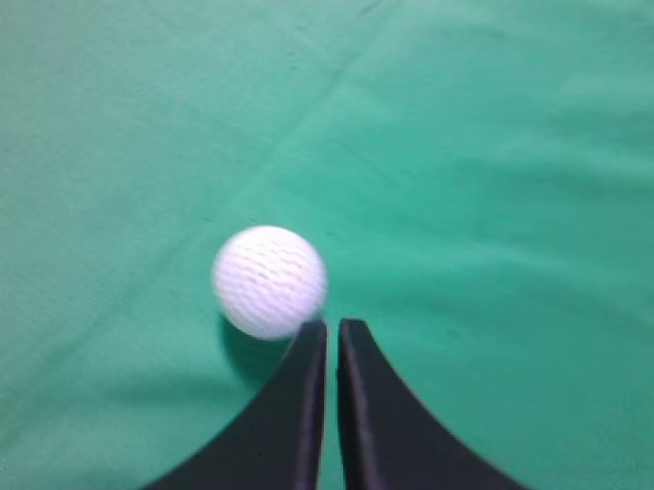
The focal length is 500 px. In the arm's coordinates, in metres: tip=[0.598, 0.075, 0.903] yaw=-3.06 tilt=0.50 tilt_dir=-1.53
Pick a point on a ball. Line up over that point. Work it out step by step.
Ball: pixel (271, 281)
Spot straight below the gripper: (327, 331)
Gap right in the image ≈ -0.020 m
Gap up in the image ≈ 0.020 m
Image right, in the arm's axes = (cos(yaw), sin(yaw)) = (cos(-3.06), sin(-3.06)) = (-0.997, -0.082)
Image up, in the arm's axes = (-sin(yaw), cos(yaw)) = (0.082, -0.997)
Move = gap right × image right + gap up × image up = -0.020 × (-0.997, -0.082) + 0.020 × (0.082, -0.997) = (0.022, -0.018) m
New position = tip + move = (0.598, 0.075) + (0.022, -0.018) = (0.620, 0.057) m
Length of the move = √(0.022² + (-0.018)²) = 0.028 m
Already lined up (within 0.02 m)? 0.028 ≥ 0.02, so no
